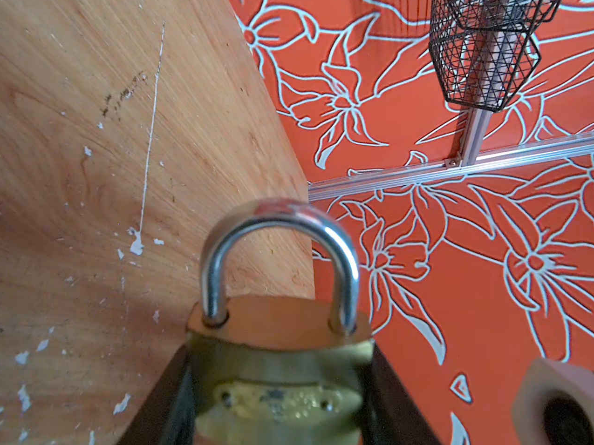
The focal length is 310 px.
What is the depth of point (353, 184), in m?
0.849
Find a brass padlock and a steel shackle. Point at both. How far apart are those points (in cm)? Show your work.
Brass padlock: pixel (280, 353), depth ≈ 7.3 cm
Steel shackle: pixel (264, 213), depth ≈ 7.0 cm
Offset across the image ≈ 3.1 cm
Depth offset = 7.3 - 7.0 = 0.3 cm
Straight-line distance = √(offset across the image² + depth offset²) = √(3.1² + 0.3²) = 3.1 cm
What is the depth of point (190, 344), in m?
0.080
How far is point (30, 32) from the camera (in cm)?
14.6
